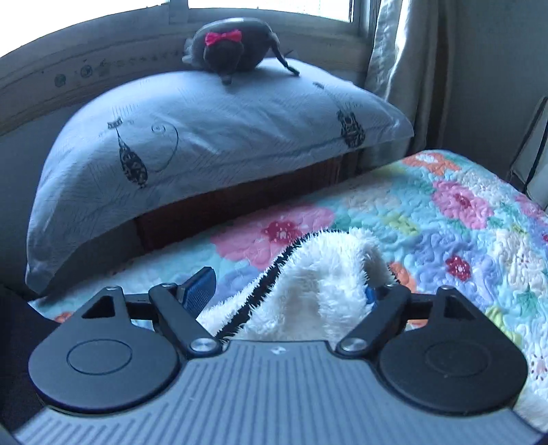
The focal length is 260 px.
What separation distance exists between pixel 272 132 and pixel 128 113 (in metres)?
0.205

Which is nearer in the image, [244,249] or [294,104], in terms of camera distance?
[244,249]

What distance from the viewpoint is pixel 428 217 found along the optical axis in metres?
0.378

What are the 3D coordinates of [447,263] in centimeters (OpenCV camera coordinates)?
(24.1, 7.1, 29.9)

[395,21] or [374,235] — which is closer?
[374,235]

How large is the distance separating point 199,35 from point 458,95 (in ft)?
3.947

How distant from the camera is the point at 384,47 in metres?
0.689

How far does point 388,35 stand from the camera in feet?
2.132

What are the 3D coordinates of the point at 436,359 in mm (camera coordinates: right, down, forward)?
(41, 38, 49)

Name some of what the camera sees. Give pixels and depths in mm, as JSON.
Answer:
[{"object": "pillow", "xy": [213, 144], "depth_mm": 309}]

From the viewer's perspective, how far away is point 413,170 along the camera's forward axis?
50.2 centimetres

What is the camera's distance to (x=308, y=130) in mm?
374

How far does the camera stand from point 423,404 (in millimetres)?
37

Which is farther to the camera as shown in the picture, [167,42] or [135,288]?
[167,42]

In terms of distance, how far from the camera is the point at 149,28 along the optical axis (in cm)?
42.4

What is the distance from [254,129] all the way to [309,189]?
149 millimetres

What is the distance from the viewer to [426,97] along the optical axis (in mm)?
715

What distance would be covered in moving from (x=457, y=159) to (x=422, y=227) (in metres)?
0.397
